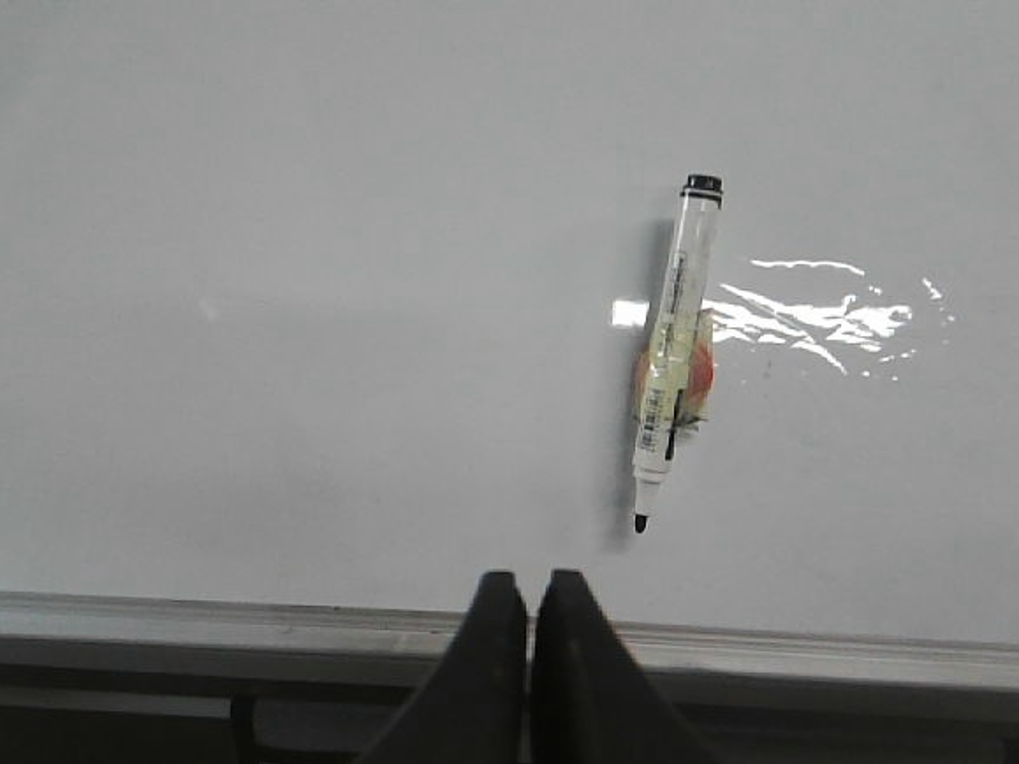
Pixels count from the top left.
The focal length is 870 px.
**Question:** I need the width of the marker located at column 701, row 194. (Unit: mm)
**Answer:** 16 mm

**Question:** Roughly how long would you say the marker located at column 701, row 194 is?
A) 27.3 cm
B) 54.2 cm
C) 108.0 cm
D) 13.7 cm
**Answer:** D)

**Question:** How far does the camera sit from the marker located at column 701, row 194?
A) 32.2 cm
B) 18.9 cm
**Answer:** A)

